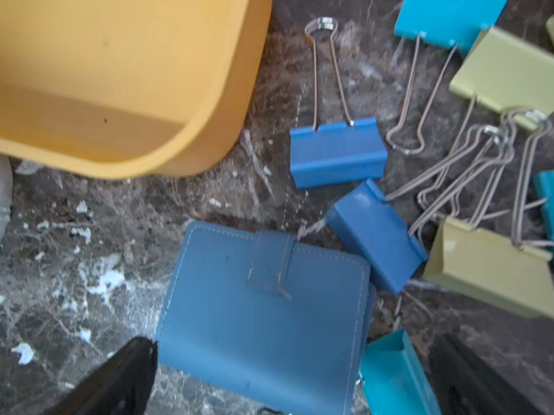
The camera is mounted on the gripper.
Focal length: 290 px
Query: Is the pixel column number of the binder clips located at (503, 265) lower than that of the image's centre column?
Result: no
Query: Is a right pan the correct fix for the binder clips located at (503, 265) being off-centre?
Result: yes
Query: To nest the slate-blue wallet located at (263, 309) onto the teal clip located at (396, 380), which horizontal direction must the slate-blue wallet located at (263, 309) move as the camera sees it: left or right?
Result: right
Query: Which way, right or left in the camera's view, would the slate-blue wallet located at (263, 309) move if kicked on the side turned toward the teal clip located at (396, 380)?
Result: left
